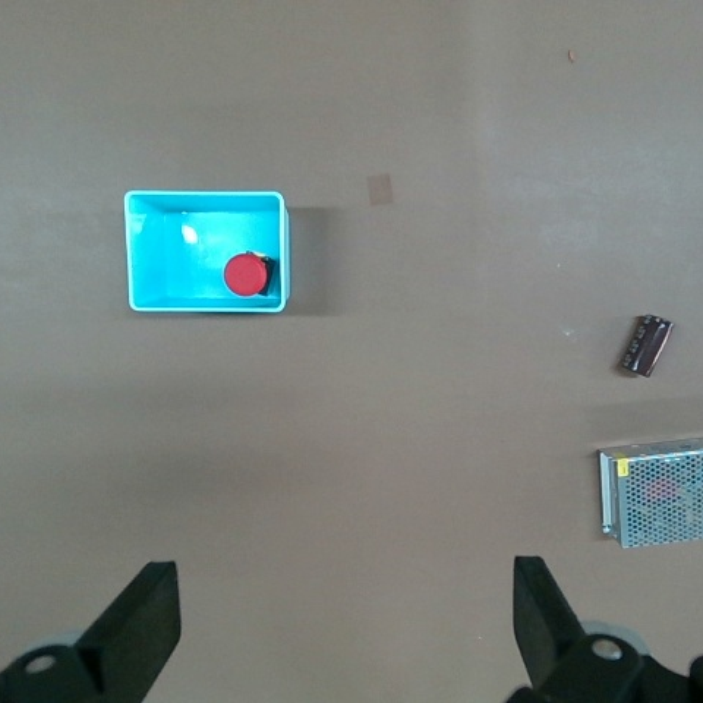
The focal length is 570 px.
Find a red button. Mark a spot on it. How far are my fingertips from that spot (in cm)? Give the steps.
Where the fingertips would meet: pixel (349, 572), depth ≈ 16.4 cm
Red button: pixel (245, 271), depth ≈ 51.0 cm
Ahead = object depth − fingertip depth = 51.0 − 16.4 = 34.6 cm
Right of the fingertips ≈ -11.5 cm
Down from the fingertips ≈ -14.0 cm
Total distance = √(ahead² + right² + down²) = √(34.6² + (-11.5)² + (-14.0)²) = 39.1 cm
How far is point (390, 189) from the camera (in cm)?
57.6
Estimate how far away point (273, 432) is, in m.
0.610
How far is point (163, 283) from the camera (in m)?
0.575
